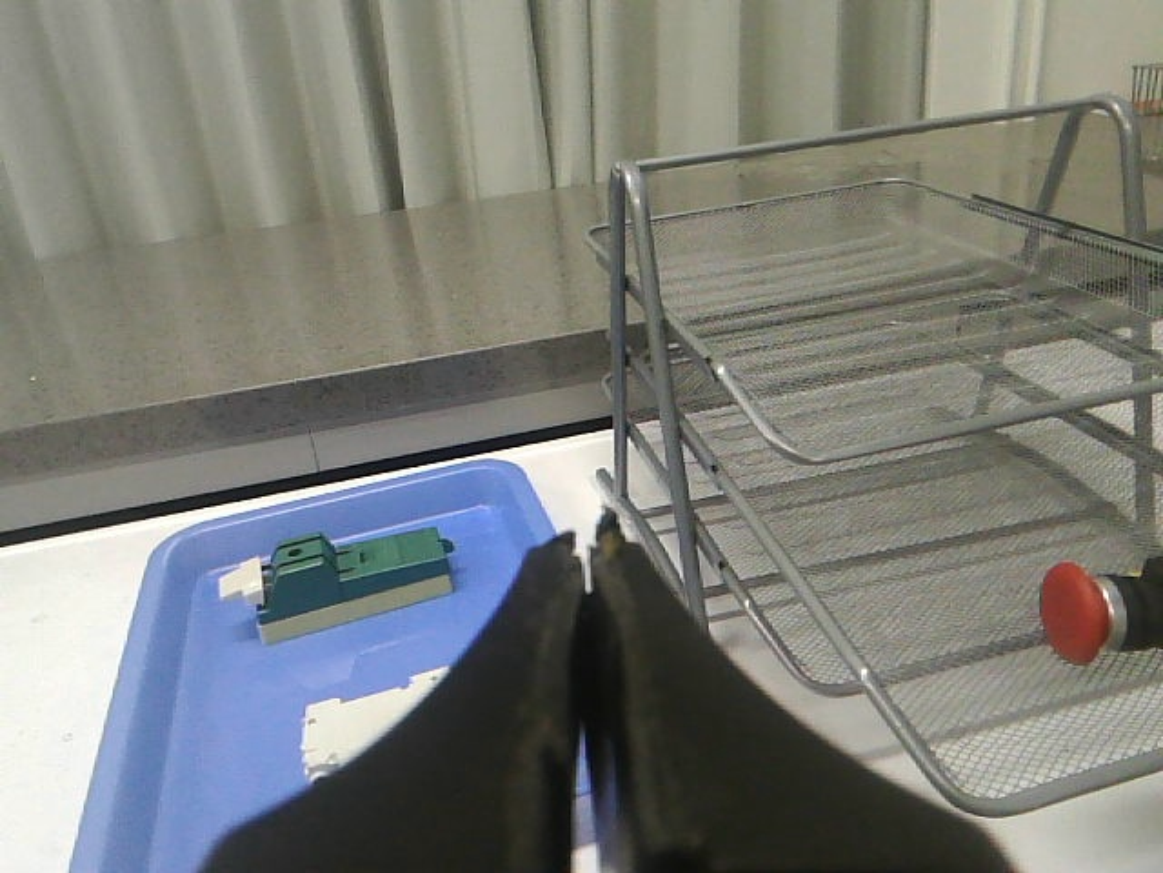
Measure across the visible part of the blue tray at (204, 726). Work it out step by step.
Real span ≈ 31.9 cm
Edges: (91, 784), (473, 462)
Span in the image = √((473 − 91)² + (784 − 462)²) = 500 px
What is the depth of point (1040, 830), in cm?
39.0
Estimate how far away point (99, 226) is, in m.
1.25
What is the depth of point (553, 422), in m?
0.78
